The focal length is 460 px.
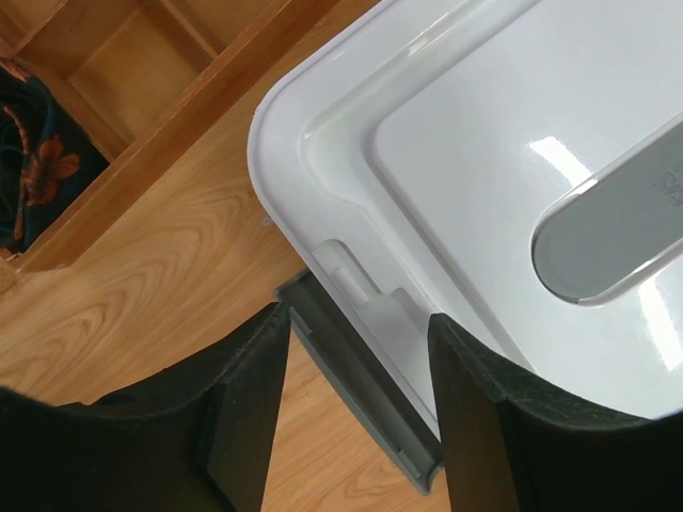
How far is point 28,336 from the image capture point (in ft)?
1.079

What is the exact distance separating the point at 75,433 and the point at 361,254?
11.4 centimetres

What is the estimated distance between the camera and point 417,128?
0.490 ft

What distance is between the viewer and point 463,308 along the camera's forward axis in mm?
152

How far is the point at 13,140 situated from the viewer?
10.24 inches

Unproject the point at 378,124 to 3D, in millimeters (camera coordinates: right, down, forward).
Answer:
(12, -43, 152)

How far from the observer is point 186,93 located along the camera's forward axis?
0.262 m

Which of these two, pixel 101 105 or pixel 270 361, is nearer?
pixel 270 361

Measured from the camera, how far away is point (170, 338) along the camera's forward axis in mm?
322

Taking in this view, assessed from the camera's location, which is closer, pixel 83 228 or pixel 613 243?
pixel 613 243

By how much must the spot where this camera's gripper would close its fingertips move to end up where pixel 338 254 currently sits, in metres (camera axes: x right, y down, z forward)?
(-0.006, -0.021, 0.003)

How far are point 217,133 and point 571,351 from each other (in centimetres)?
25.3

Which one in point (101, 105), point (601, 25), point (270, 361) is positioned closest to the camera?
point (270, 361)

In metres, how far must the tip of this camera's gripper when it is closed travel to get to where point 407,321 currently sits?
0.018

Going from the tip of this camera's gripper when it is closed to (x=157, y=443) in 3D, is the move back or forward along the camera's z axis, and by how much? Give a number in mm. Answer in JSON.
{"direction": "back", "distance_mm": 94}

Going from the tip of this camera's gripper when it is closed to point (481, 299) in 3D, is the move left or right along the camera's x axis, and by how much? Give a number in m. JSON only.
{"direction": "right", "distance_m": 0.041}

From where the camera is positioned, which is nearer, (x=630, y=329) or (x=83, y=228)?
(x=630, y=329)

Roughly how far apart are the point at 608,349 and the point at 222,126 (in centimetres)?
26.0

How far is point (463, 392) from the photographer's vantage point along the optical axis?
0.312ft

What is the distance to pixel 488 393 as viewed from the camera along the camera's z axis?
0.265 feet

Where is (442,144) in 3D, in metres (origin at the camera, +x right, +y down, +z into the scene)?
(0.033, -0.036, 0.149)

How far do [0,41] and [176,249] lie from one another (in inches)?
5.97

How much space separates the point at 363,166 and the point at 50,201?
0.203m

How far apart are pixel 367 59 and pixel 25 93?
0.203 metres

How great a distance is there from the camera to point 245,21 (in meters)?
0.301

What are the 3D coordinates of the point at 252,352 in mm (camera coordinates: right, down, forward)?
(-20, 21, 102)

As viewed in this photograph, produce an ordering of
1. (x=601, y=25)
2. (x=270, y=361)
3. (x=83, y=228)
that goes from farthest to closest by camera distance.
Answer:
(x=83, y=228) → (x=601, y=25) → (x=270, y=361)
